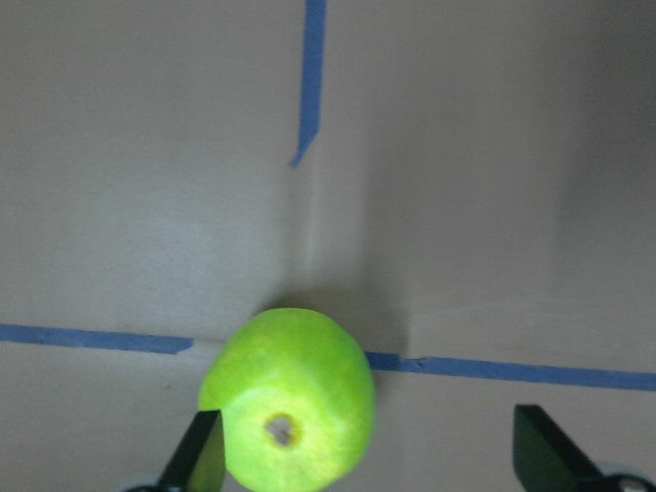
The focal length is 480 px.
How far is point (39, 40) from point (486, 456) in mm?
314

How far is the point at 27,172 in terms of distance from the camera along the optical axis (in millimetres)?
243

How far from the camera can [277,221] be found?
242 millimetres

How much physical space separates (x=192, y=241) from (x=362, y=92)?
11.3 centimetres

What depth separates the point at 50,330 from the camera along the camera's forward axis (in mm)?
258

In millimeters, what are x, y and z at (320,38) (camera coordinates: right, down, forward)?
(-5, -98, 225)

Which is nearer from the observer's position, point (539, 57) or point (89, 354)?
point (539, 57)

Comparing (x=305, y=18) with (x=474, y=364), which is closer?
(x=305, y=18)

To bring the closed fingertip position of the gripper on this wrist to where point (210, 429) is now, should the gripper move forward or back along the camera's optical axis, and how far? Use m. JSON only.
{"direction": "back", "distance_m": 0.028}

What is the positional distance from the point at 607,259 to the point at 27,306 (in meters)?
0.304

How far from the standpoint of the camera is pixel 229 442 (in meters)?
0.192

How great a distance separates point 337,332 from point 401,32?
0.466 feet

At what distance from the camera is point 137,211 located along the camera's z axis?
244 mm

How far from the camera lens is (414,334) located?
249 mm

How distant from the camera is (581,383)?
0.250 meters

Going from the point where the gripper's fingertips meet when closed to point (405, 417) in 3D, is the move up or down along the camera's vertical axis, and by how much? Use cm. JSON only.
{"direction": "down", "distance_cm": 3.5}

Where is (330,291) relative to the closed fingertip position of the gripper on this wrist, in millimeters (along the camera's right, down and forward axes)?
(-12, -34, 87)

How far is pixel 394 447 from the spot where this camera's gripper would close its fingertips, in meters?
0.117

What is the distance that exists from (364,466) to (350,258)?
118 mm

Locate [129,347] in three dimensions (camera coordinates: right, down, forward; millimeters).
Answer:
(-109, 55, 258)

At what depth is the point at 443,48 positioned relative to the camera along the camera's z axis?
0.731ft

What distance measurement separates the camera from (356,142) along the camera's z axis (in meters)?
0.233

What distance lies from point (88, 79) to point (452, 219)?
19.2 cm

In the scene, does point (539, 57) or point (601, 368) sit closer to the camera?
point (539, 57)

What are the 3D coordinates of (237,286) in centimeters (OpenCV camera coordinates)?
(-4.8, 2.1, 24.9)
